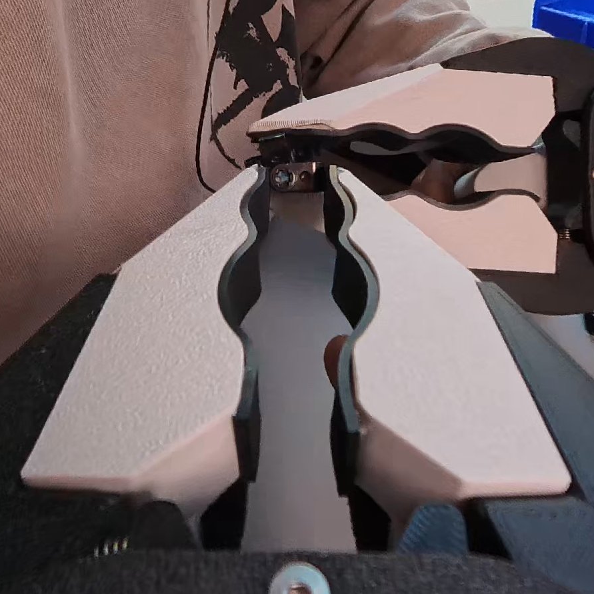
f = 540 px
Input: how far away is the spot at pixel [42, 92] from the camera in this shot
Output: 195 millimeters
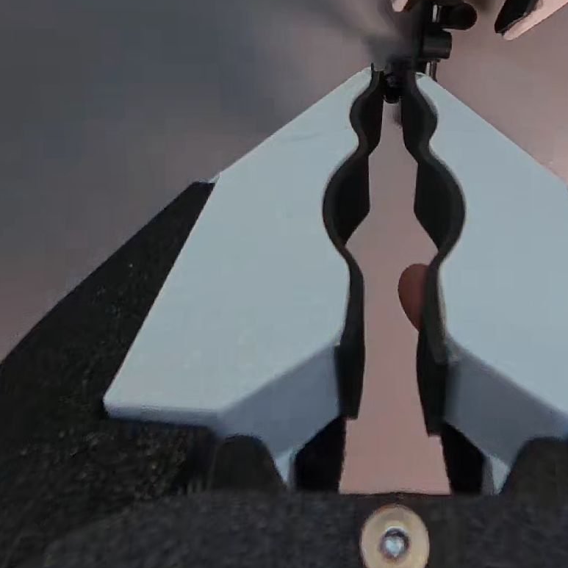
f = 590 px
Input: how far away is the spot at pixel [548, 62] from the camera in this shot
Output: 157 millimeters
